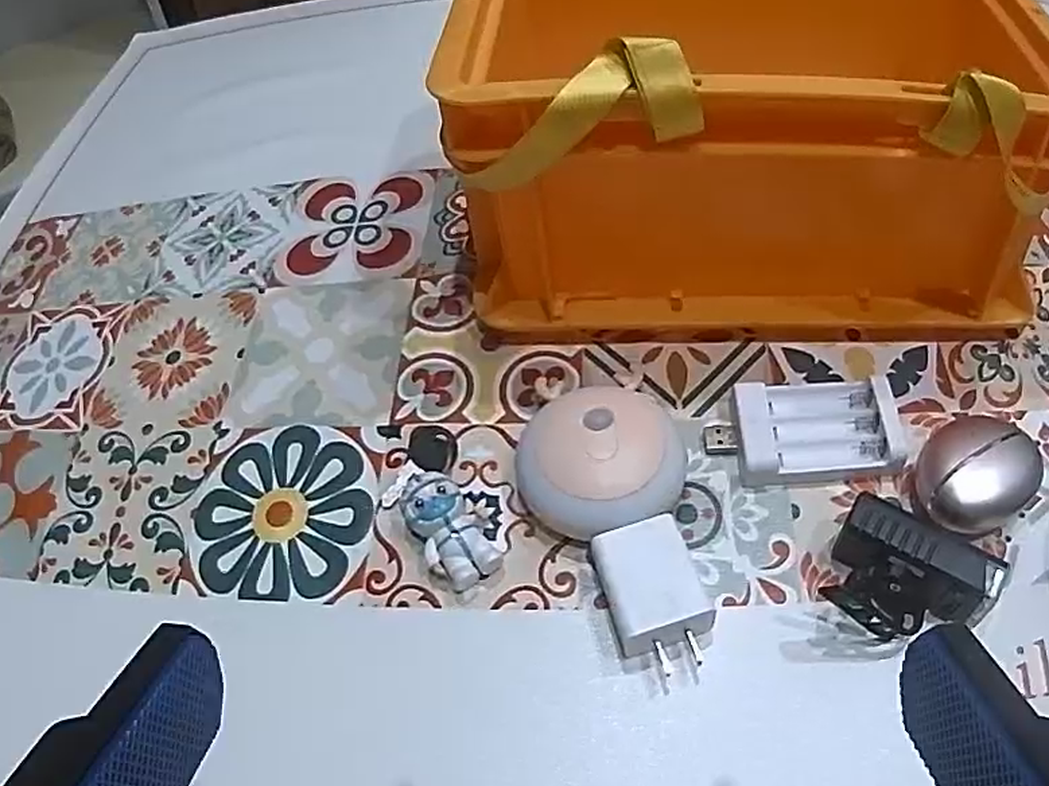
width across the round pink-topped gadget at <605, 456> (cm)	7.0
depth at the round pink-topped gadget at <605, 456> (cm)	33.4
